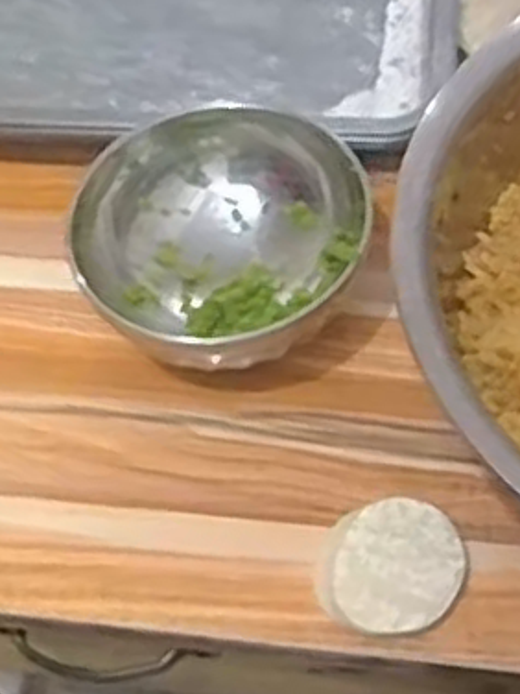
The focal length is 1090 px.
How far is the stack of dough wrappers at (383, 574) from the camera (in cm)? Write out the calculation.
Edge pixels: (316, 568), (469, 568)
Actual size ~ 7.1 cm
Size in pixels = 469 - 316 = 153 px
Depth = focal length * actual size / size in pixels = 1090 * 7.1 / 153 = 50.6 cm
